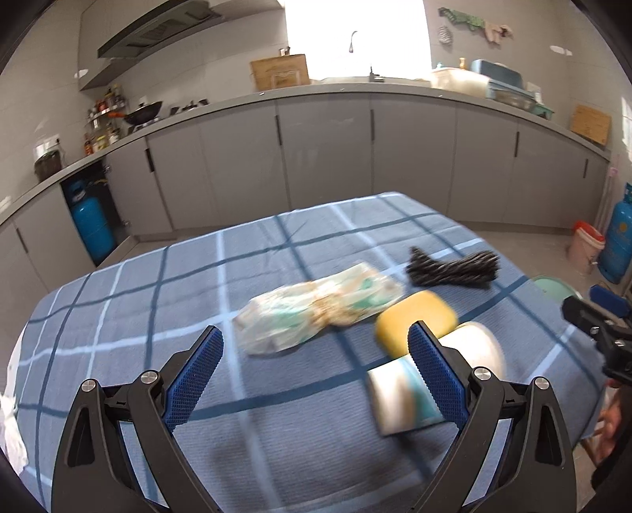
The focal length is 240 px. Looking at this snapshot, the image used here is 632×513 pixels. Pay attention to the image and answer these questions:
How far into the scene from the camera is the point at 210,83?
4.274 feet

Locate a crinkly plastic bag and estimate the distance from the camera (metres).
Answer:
(316, 310), 0.212 metres

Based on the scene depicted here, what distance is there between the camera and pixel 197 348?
86mm

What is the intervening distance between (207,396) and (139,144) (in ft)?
4.972

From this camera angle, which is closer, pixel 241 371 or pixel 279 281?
pixel 241 371

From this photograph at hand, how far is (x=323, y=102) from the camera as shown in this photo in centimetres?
92.3

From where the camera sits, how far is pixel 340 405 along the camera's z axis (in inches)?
6.57

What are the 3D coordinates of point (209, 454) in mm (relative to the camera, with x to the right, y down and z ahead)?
(-80, 152, 131)

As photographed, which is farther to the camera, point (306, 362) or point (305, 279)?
point (305, 279)

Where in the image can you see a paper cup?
[410, 390]

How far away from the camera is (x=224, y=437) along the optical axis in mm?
144

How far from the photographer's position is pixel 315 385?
7.22 inches

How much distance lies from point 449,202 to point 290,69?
3.976 ft

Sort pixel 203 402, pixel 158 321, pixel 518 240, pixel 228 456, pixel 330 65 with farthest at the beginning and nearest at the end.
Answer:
pixel 330 65 → pixel 518 240 → pixel 158 321 → pixel 203 402 → pixel 228 456

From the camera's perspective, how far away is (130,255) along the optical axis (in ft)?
4.597

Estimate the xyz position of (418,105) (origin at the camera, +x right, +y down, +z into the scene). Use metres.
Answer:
(0.479, -0.697, 0.868)

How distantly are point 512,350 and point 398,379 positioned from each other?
0.153m

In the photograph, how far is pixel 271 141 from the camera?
1.055m

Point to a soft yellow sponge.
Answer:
(415, 320)

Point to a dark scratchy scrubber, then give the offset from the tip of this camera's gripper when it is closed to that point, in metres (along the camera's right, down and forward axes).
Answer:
[454,269], offset (0.164, -0.022, 0.119)

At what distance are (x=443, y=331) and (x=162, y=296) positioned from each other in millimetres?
335

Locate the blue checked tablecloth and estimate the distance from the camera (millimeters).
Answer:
[130,315], 258 millimeters
